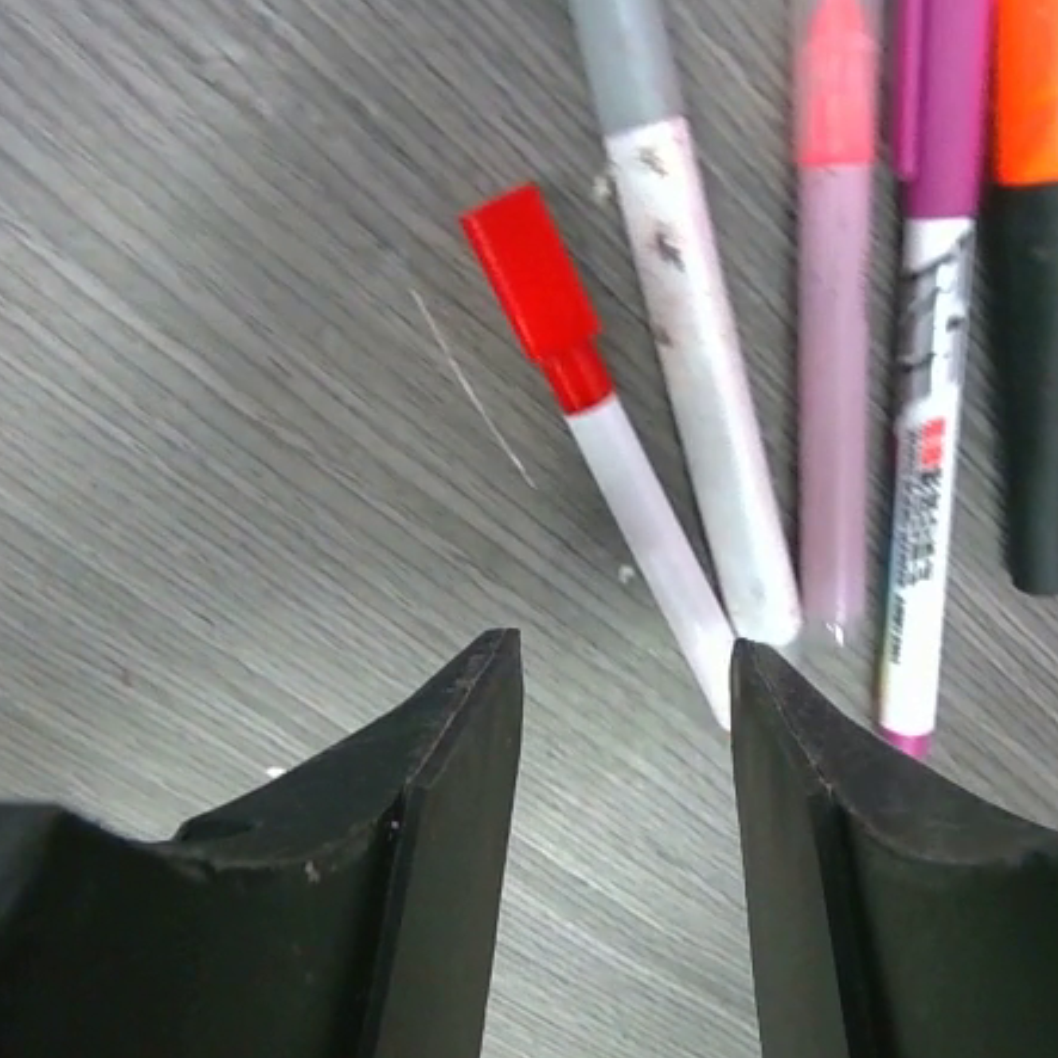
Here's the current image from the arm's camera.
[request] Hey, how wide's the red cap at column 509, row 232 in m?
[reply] 0.012 m
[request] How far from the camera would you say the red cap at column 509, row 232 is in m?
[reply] 0.136 m
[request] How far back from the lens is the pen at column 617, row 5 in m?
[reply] 0.129 m
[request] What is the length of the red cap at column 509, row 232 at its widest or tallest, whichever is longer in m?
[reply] 0.033 m
